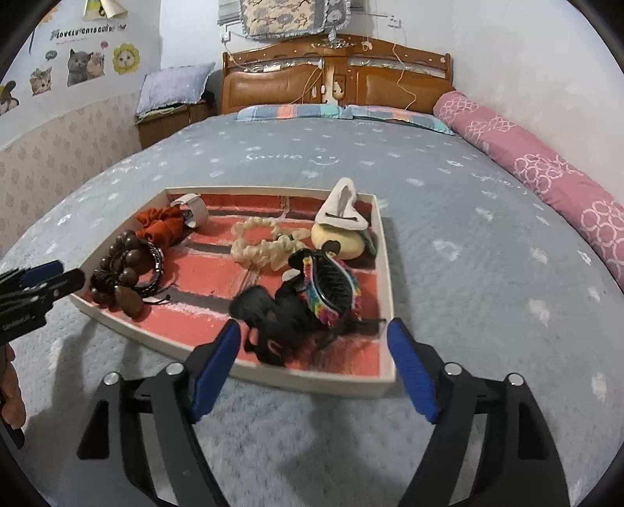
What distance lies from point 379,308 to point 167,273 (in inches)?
8.55

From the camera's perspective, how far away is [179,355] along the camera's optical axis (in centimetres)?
14.2

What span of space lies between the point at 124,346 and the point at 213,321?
94mm

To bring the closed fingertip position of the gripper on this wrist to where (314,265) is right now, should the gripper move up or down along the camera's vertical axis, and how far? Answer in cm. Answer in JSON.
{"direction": "up", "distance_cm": 2.9}

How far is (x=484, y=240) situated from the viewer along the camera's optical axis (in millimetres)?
273

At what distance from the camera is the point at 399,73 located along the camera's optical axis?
1.275 m

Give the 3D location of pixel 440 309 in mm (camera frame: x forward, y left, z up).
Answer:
(191, -115, -48)

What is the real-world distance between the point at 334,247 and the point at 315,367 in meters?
0.101

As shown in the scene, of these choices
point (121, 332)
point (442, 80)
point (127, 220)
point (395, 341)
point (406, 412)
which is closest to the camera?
point (395, 341)

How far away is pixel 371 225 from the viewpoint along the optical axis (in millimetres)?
290

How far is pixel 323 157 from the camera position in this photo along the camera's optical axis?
1.792ft

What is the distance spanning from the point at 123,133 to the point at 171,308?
2.029 m

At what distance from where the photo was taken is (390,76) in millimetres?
1289

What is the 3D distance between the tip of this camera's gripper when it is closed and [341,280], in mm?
54

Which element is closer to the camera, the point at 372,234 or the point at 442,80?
the point at 372,234

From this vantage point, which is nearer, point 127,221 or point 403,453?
point 403,453

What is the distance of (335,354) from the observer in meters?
0.165

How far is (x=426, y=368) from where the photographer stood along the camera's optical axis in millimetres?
73

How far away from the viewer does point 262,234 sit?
0.902 feet

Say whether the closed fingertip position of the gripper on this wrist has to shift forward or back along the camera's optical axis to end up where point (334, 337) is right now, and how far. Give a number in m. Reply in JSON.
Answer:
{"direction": "forward", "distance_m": 0.037}

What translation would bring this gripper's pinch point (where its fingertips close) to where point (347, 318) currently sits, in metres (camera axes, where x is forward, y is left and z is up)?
(0.031, -0.023, -0.006)

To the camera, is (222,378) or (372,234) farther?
(372,234)

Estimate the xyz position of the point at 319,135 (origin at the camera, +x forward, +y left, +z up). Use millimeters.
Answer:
(766, -25, 419)

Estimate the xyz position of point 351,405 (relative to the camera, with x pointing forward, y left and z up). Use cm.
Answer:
(13.5, -2.6, -9.8)

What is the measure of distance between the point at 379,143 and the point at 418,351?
76.3 cm

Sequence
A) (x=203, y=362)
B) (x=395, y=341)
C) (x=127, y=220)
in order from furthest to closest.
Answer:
(x=127, y=220)
(x=395, y=341)
(x=203, y=362)

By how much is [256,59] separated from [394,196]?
6.040 ft
